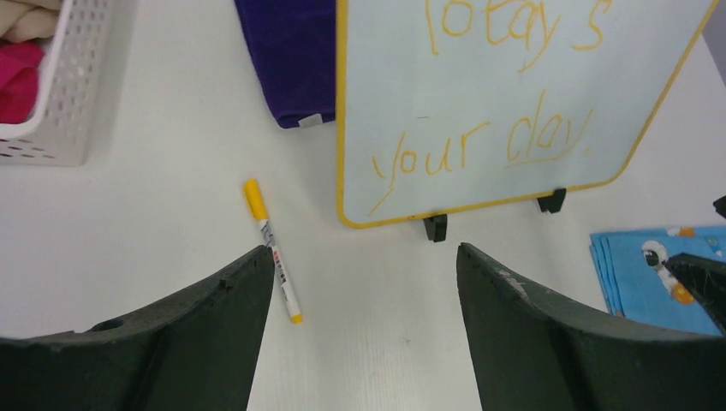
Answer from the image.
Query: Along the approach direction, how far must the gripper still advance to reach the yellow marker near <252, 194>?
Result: 15.1cm.
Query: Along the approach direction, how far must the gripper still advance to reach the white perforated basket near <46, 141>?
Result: 13.3cm.
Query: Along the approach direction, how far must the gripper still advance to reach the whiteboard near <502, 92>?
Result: 18.8cm.
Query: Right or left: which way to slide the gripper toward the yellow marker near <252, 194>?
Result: Left.
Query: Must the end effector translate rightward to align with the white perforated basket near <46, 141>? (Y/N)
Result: N.
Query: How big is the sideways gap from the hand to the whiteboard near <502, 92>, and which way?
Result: 11.5cm to the right.
